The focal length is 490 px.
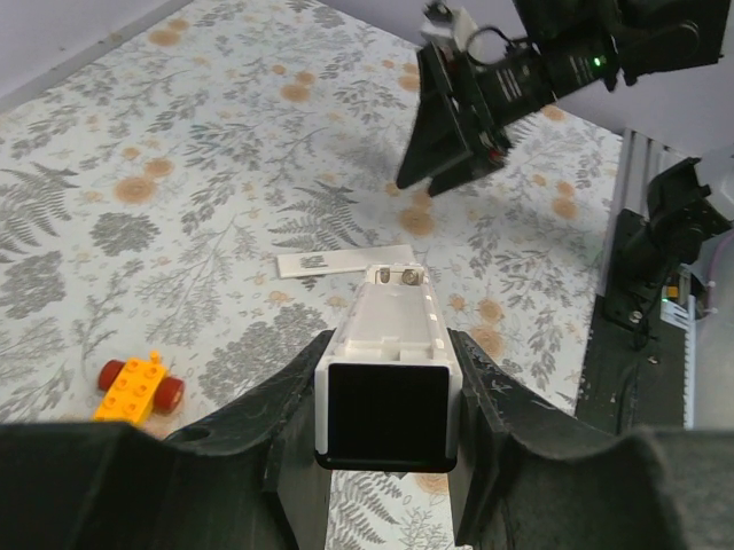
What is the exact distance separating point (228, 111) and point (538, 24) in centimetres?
41.6

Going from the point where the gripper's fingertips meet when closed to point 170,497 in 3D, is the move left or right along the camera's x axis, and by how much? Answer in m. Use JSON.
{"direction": "left", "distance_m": 0.027}

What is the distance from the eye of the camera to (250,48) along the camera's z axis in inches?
29.12

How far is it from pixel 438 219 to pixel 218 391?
1.059 feet

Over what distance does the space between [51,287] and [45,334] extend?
50 mm

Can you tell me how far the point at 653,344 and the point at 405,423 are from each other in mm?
557

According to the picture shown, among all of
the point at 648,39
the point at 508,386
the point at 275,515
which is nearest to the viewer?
the point at 275,515

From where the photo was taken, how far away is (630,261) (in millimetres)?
580

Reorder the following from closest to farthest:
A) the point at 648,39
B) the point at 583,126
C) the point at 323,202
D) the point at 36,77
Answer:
the point at 648,39 → the point at 323,202 → the point at 36,77 → the point at 583,126

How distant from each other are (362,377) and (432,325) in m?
0.031

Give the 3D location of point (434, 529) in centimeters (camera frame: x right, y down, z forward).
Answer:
(5.6, 21.3, 40.3)

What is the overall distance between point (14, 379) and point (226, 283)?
0.187 metres

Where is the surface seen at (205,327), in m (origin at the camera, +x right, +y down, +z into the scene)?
(-0.150, 0.049, 0.476)

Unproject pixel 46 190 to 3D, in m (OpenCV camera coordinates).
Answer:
(-0.332, -0.087, 0.537)

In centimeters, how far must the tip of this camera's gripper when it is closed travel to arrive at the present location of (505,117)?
34.4

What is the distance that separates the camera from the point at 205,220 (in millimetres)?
546

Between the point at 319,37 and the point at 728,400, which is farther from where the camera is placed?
the point at 319,37

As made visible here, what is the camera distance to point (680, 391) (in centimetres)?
51.5

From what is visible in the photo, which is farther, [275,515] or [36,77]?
[36,77]

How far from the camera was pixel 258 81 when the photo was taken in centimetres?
69.9

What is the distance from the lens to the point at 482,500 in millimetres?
84

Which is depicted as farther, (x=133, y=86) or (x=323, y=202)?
(x=133, y=86)

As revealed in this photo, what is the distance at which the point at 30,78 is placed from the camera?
0.626 meters

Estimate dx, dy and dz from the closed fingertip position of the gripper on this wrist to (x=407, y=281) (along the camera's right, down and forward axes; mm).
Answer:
(6, -18, 37)

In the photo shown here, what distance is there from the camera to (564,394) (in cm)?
49.4

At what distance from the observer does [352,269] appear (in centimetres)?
54.1

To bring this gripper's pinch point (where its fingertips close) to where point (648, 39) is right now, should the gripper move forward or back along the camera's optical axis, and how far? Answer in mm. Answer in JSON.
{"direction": "forward", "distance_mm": 206}
